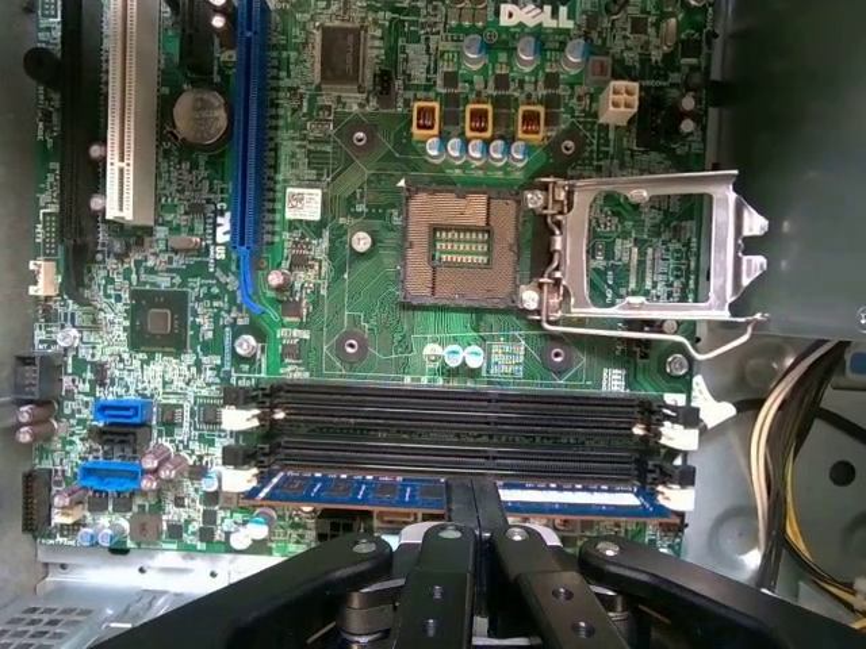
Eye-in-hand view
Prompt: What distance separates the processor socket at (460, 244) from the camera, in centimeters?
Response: The camera is 19.4 cm from the processor socket at (460, 244).

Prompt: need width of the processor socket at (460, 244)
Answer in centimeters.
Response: I'd estimate 4.0 cm.

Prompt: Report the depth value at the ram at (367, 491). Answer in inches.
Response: It's 7.1 in away.

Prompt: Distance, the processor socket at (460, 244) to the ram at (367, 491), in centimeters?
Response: About 9.2 cm apart.

